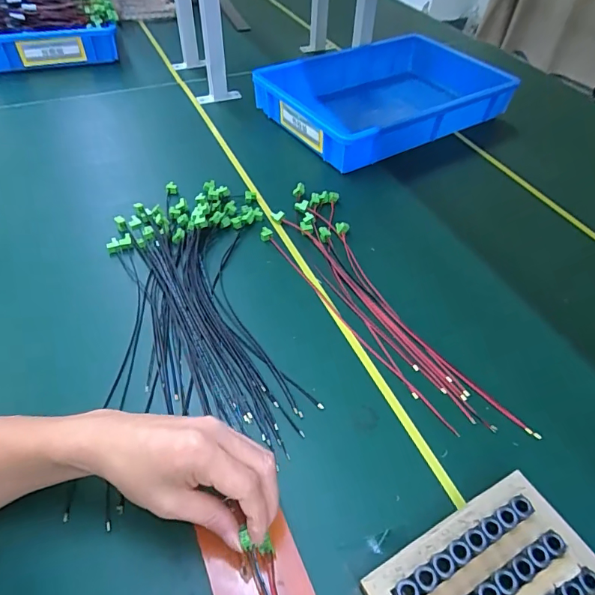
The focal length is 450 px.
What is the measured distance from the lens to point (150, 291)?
0.56 metres

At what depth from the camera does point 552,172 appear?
3.154 ft

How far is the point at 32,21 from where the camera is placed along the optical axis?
870 millimetres

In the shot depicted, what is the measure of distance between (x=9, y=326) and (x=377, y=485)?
482mm

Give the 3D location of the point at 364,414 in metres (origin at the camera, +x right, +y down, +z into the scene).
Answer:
(0.068, 0.119, 0.454)

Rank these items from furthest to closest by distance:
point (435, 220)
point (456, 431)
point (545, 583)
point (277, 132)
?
point (277, 132) > point (435, 220) > point (456, 431) > point (545, 583)

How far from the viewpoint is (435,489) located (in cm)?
40.7

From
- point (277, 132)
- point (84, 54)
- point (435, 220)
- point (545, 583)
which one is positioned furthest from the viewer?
point (84, 54)

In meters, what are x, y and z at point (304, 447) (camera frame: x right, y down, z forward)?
(0.007, 0.145, 0.431)

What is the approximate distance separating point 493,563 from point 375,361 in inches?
8.30

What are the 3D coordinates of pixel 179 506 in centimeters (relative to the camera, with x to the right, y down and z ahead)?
(-8.4, 14.9, 32.0)

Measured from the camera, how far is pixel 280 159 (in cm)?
85.3

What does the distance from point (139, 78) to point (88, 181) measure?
35.0 centimetres

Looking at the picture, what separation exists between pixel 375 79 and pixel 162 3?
60.2 centimetres

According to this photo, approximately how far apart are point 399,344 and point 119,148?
57.1 centimetres

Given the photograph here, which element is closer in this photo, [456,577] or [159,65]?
[456,577]

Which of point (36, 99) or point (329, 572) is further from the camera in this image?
point (36, 99)

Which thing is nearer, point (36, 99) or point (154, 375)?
point (154, 375)

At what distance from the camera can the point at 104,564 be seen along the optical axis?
35.8cm

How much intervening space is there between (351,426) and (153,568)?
211 millimetres

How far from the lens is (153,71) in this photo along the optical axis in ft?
3.12

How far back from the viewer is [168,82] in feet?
3.05

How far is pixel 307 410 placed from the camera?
0.46m
